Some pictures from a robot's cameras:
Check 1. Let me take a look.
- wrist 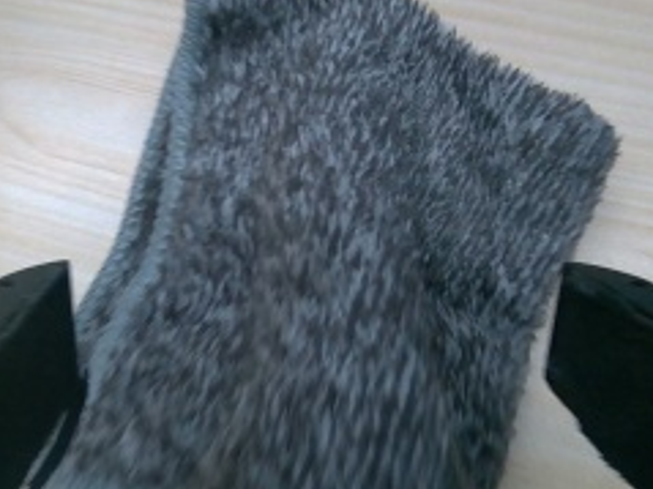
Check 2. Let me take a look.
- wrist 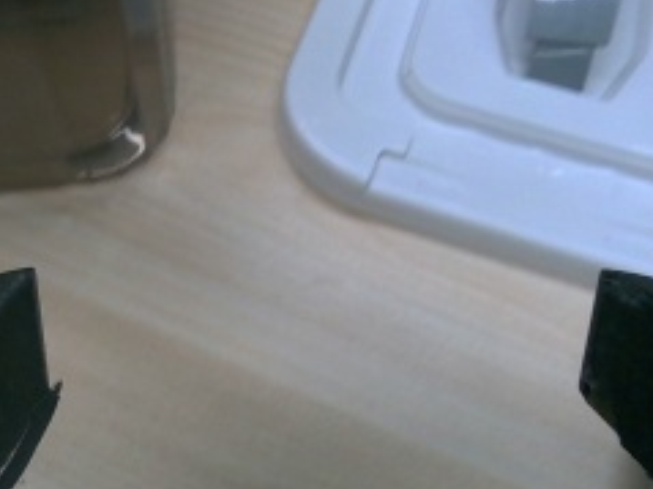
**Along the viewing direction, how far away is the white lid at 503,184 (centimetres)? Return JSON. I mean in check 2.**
{"answer_cm": 18.6}

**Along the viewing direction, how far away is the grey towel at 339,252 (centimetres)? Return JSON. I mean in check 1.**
{"answer_cm": 11.5}

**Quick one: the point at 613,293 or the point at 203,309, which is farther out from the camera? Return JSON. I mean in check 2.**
{"answer": "point at 203,309"}

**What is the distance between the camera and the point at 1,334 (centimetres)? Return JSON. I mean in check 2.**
{"answer_cm": 7.1}

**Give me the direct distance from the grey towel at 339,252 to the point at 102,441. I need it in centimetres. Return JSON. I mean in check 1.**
{"answer_cm": 6.4}

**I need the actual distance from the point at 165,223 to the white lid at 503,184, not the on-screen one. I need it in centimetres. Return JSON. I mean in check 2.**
{"answer_cm": 10.3}

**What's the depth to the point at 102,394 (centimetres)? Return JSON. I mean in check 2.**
{"answer_cm": 14.8}

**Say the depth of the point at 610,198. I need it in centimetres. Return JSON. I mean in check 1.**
{"answer_cm": 18.0}

